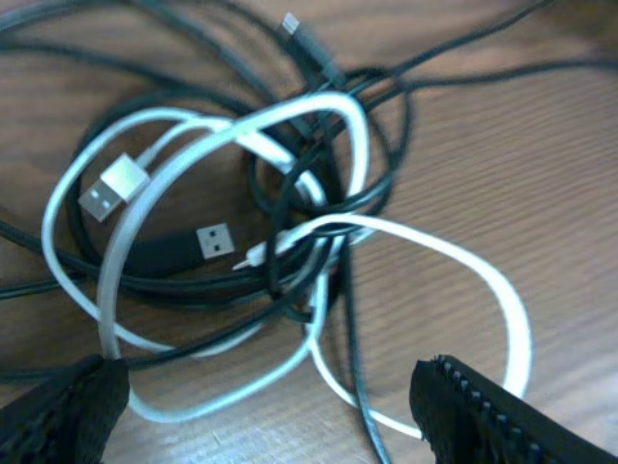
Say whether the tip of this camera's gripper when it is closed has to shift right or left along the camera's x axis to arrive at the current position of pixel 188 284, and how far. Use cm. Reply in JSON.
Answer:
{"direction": "left", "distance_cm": 3.9}

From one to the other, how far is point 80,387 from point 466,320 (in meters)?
0.19

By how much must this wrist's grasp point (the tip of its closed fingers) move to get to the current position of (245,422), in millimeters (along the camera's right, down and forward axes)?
(-16, 42, 71)

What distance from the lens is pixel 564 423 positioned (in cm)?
22.1

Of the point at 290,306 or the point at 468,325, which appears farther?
the point at 468,325

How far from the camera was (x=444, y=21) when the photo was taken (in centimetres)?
27.4

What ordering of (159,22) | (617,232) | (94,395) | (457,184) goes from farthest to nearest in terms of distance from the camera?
(617,232)
(457,184)
(159,22)
(94,395)

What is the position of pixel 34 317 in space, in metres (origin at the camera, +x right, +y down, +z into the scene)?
(-0.103, 0.032, 0.148)

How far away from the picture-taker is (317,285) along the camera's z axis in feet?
0.60

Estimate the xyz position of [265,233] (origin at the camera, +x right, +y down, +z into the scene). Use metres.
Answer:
(-0.020, 0.001, 0.191)

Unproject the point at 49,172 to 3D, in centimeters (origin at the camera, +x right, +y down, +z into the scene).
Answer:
(-10.8, -2.5, 16.3)

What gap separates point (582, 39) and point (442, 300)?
0.24 m

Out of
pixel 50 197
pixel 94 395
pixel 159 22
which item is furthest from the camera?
pixel 159 22

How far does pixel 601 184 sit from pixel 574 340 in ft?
0.35

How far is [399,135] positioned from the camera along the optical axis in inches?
9.26

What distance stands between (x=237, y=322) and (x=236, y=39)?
14.5cm

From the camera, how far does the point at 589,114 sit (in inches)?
11.77

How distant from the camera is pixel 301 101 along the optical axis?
19.2 centimetres

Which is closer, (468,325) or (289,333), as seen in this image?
(289,333)

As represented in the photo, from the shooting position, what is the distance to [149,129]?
7.25 inches

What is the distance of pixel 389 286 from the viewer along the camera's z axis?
0.21 m

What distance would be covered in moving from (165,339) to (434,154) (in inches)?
6.76

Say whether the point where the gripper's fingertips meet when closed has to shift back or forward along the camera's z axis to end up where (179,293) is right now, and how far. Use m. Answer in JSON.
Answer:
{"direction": "forward", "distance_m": 0.071}

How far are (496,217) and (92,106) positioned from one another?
0.709ft

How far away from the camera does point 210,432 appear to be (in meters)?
0.16

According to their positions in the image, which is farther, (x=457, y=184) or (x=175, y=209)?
(x=457, y=184)

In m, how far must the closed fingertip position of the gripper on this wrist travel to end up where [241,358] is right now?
0.08
